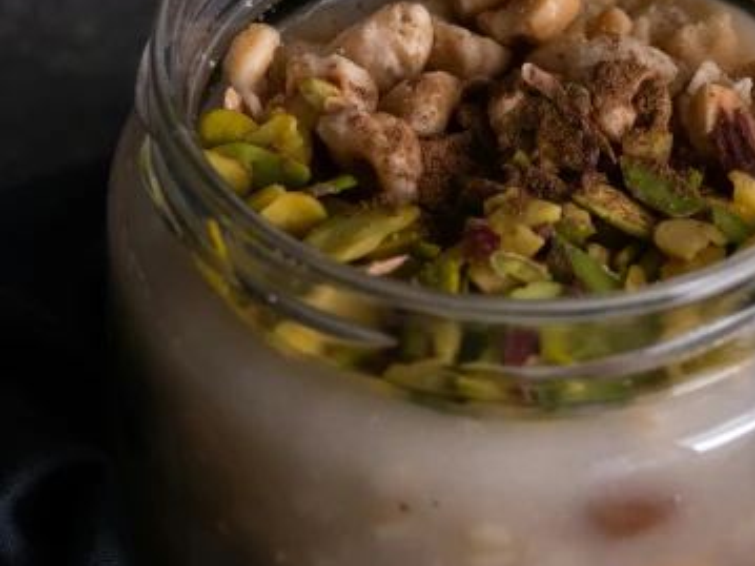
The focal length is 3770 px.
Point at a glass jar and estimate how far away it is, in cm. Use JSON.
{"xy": [566, 449], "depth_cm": 32.1}
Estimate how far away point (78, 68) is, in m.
0.489
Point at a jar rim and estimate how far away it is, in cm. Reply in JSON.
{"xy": [613, 306], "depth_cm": 31.2}
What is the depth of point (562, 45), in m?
0.347
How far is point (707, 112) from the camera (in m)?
0.336
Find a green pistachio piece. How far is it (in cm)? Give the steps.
Position in the image: (360, 230)
Opposite edges: (305, 243), (419, 211)
Size in pixels = sqrt((419 - 305)**2 + (243 - 211)**2) = 118 px
True size ~ 1.0 cm
Distance from the camera = focal length * true size / size in pixels = 3770 * 1.0 / 118 = 31.9 cm
